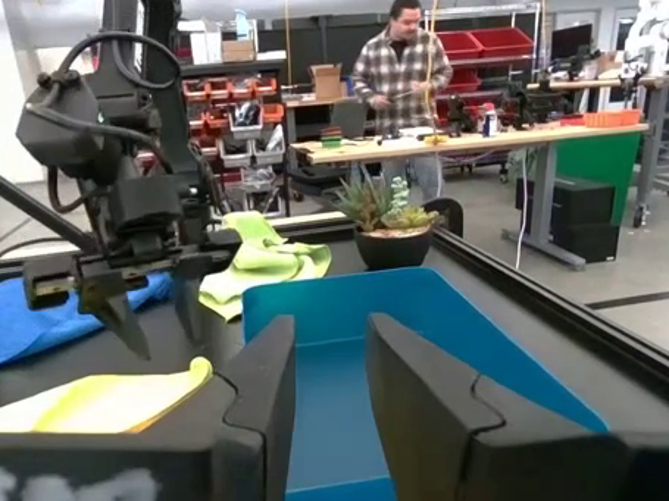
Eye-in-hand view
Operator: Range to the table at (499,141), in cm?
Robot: 223.2
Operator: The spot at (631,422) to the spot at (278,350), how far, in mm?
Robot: 358
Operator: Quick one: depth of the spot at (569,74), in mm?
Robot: 3485
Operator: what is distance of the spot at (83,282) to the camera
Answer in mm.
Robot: 340
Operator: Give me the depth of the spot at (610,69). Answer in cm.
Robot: 337.4
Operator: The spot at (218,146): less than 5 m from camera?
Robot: Yes.
